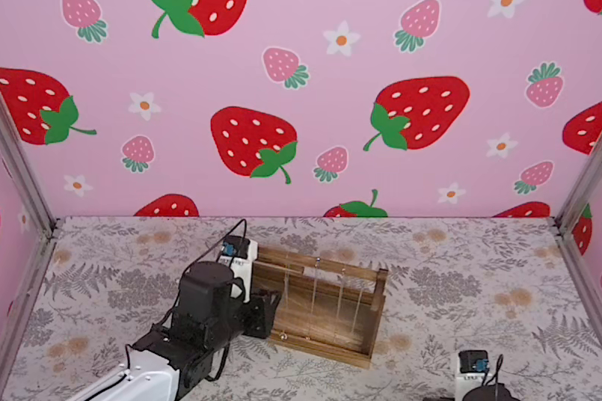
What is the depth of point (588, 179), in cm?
116.3
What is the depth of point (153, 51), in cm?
95.7
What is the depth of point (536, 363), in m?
1.01
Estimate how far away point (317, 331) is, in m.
1.05
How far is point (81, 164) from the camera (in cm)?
114.5
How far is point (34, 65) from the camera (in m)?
1.00
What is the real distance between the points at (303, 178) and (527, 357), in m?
0.58
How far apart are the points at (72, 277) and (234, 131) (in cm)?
45.2
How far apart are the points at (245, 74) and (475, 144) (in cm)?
49.6
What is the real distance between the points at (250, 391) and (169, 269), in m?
0.34
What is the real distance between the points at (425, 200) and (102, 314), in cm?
74.1
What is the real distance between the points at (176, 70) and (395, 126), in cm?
43.7
